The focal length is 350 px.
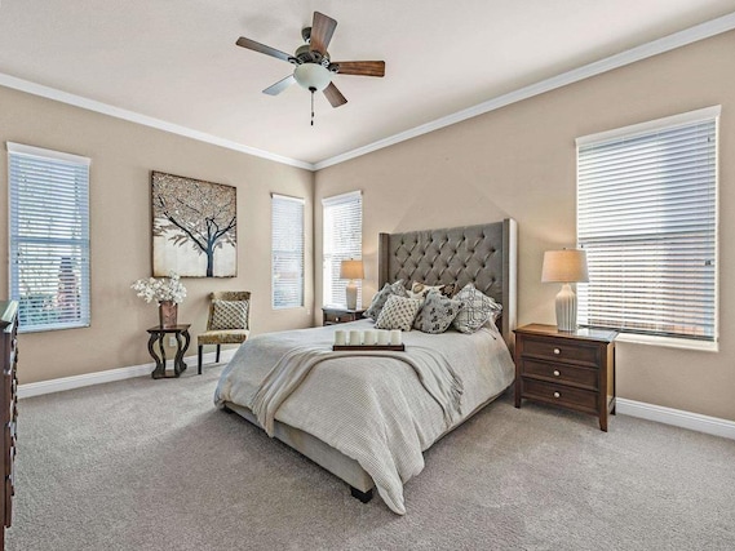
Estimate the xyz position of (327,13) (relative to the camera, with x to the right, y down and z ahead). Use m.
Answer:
(-0.28, -1.82, 2.46)

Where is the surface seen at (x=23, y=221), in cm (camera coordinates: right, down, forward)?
(-331, -52, 344)

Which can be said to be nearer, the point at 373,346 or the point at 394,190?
the point at 373,346

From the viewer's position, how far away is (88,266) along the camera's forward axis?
3.79 meters

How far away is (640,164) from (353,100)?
2678 millimetres

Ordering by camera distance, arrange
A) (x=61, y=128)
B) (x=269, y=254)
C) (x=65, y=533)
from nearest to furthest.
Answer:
1. (x=65, y=533)
2. (x=61, y=128)
3. (x=269, y=254)

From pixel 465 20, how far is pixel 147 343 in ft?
14.5

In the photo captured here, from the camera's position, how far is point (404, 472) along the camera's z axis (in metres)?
1.88

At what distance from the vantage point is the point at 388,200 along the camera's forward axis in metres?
4.78

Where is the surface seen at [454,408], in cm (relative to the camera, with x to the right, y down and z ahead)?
(60, 91, 242)

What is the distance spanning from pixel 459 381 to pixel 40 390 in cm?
399

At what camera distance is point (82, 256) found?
3.76 meters

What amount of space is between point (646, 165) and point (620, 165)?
0.59 ft

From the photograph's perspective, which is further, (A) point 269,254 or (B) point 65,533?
(A) point 269,254

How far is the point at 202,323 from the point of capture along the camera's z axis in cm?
463

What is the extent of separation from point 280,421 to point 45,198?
11.2 feet

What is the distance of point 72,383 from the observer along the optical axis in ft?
12.1

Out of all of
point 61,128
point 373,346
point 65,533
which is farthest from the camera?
point 61,128

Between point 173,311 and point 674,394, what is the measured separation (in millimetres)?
4945

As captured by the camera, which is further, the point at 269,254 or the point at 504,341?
the point at 269,254

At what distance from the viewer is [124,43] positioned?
2785 mm

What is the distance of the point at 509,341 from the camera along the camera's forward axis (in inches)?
134

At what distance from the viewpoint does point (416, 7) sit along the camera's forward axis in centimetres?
238
